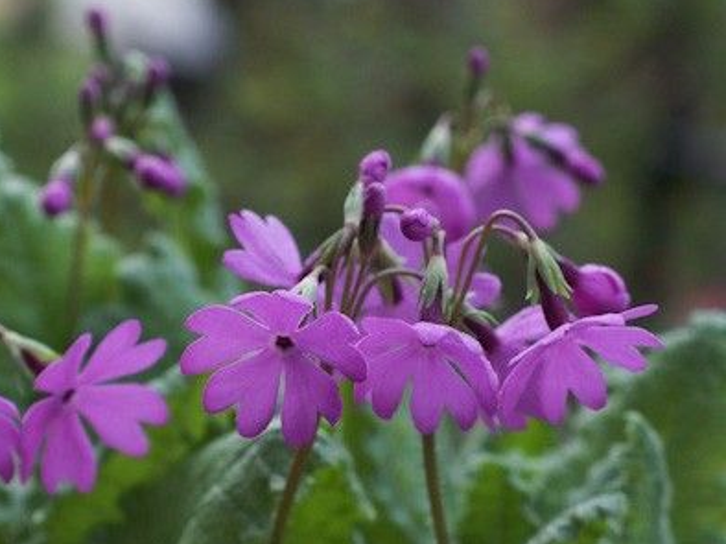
Q1. What's the depth to the flower cluster at column 424, row 294?
a) 7 in b) 15 in
A1. b

